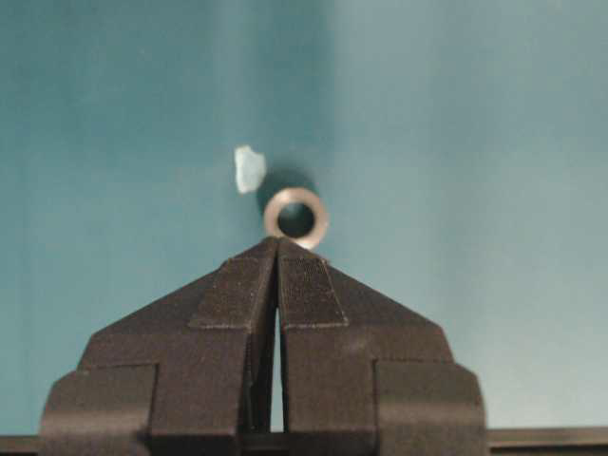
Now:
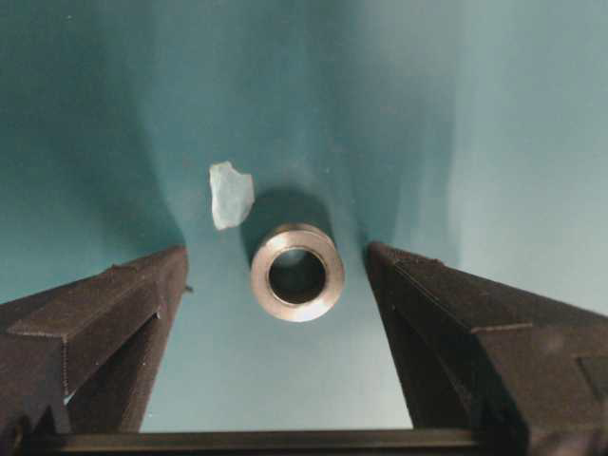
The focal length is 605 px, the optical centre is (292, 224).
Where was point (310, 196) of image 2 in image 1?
[302, 168]
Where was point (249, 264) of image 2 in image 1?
[261, 214]
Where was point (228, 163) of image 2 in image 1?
[247, 148]
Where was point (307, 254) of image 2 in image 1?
[303, 205]
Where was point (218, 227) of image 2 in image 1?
[242, 190]
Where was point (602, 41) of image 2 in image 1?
[488, 61]
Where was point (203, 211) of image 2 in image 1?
[231, 180]
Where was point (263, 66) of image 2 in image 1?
[269, 84]
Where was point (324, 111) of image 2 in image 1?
[309, 111]
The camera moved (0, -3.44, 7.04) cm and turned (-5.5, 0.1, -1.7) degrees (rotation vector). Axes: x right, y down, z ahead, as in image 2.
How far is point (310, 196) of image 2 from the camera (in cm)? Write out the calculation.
In image 1: (302, 168)
Lens distortion: small
With the camera's turn undone = (302, 168) rotated by (5.5, -0.1, 1.7) degrees = (304, 109)
Shift in y = 109 - 196 = -87 px
Pixels from centre = 109 - 224 = -115 px
Depth = (focal length * move down - pixels from centre * move ahead) / shift = (605 * (-3.44) - (-115) * 7.04) / (-87) = (-2081.2 - (-809.6)) / (-87) = -1271.6 / (-87) = 14.6 cm
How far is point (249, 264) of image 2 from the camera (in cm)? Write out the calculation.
In image 1: (261, 214)
Lens distortion: small
With the camera's turn undone = (261, 214) rotated by (5.5, -0.1, 1.7) degrees = (261, 155)
Shift in y = 155 - 264 = -109 px
Pixels from centre = 155 - 224 = -69 px
Depth = (focal length * move down - pixels from centre * move ahead) / shift = (605 * (-3.44) - (-69) * 7.04) / (-109) = (-2081.2 - (-485.76)) / (-109) = -1595.44 / (-109) = 14.6 cm
